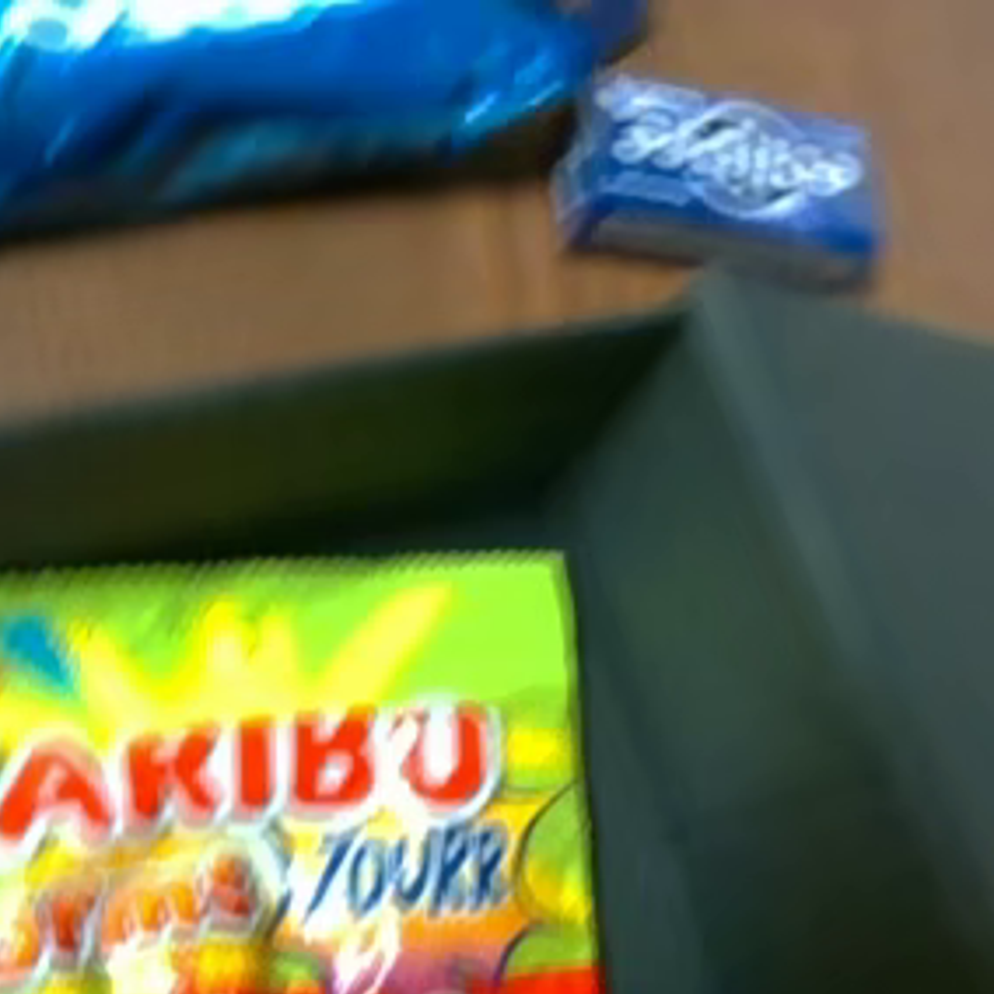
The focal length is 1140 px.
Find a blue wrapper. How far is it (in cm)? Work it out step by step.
Position in the image: (708, 176)
Edges: (567, 156), (875, 203)
Span in the image = √((875 - 567)² + (203 - 156)²) = 312 px
Physical span ≈ 7.8 cm
Distance = focal length × physical span / span in the image = 1140 × 7.8 / 312 = 28.5 cm
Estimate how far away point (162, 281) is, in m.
0.24
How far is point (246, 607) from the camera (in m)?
0.21
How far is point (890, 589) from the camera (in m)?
0.18
